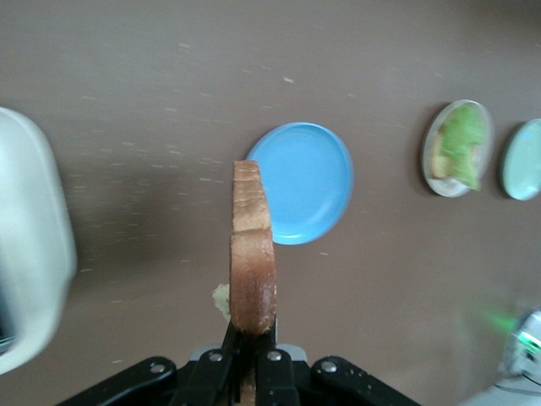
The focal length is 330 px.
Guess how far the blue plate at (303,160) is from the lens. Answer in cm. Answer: 53.2cm.
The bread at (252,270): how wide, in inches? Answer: 0.7in.
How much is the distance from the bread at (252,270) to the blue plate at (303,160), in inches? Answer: 16.4in.
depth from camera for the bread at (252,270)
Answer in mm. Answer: 131mm.
